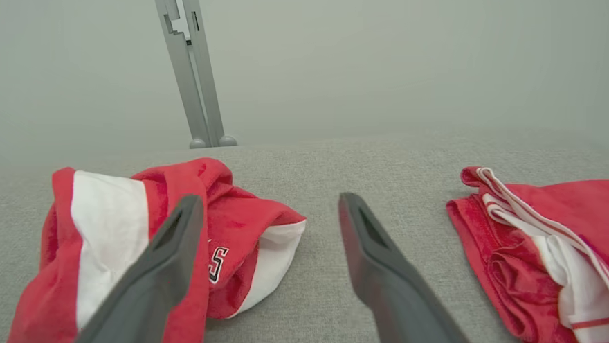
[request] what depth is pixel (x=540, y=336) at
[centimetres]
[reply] Roughly 20.7 centimetres
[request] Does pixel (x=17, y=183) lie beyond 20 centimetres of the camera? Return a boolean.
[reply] True
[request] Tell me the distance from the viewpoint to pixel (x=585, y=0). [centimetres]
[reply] Roughly 65.4 centimetres
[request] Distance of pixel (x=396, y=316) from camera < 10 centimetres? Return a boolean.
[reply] True
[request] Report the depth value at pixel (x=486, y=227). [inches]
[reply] Roughly 11.3 inches
